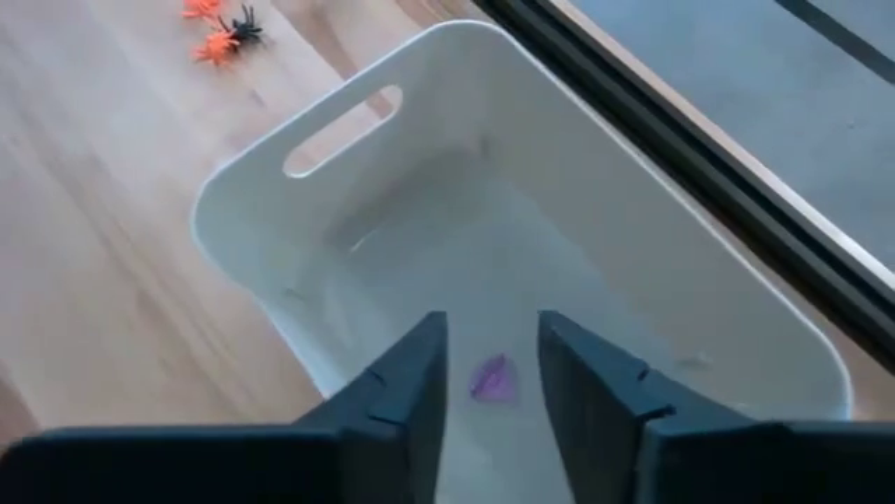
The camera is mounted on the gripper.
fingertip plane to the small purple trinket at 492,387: 8.2 centimeters
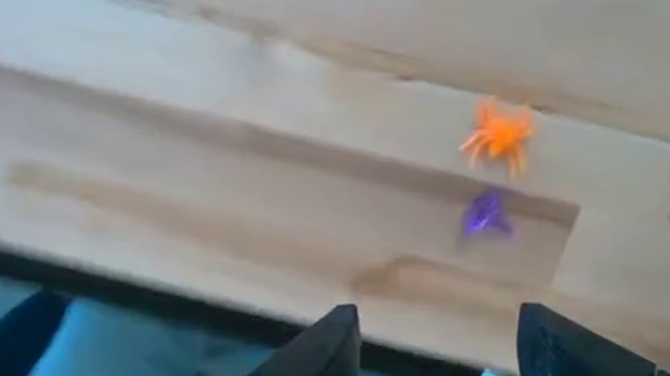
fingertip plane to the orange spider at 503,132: 12.8 centimeters
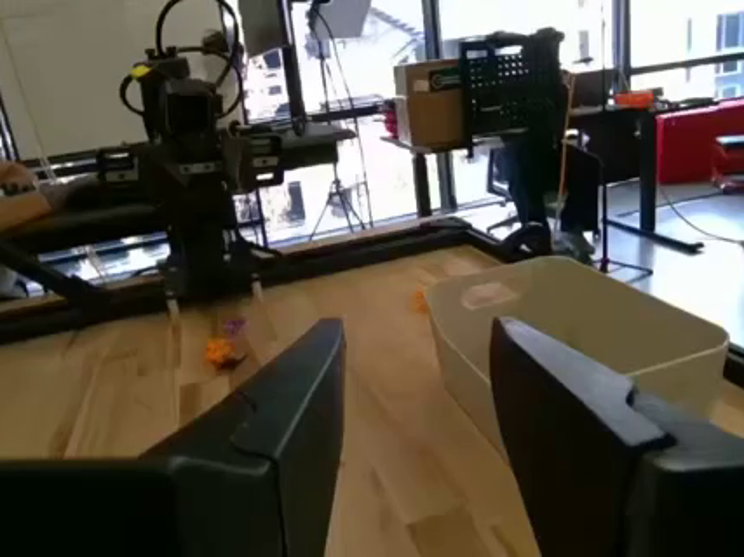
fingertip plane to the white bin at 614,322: 29.3 centimeters
